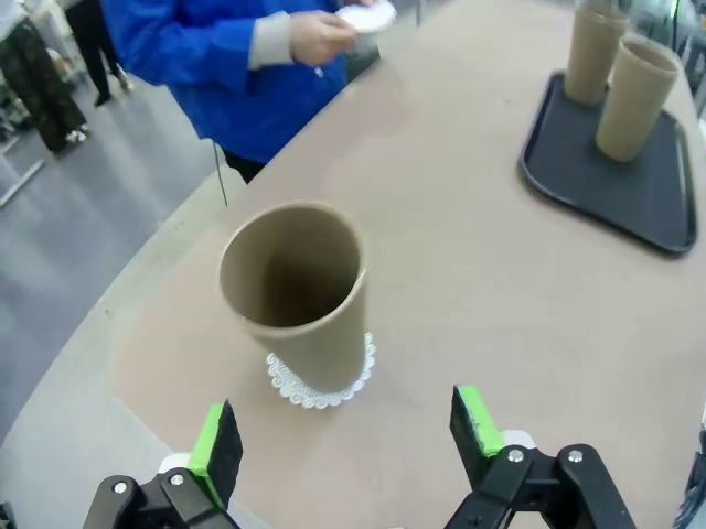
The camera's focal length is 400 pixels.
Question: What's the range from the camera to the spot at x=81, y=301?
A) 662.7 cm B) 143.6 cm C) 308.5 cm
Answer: B)

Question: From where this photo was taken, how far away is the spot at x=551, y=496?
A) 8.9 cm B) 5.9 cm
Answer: A)

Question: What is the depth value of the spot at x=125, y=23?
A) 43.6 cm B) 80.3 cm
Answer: A)

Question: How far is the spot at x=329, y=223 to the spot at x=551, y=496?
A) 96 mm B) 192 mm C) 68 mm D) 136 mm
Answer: B)

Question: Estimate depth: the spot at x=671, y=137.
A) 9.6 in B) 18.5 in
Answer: B)

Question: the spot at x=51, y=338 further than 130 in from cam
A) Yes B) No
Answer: B)

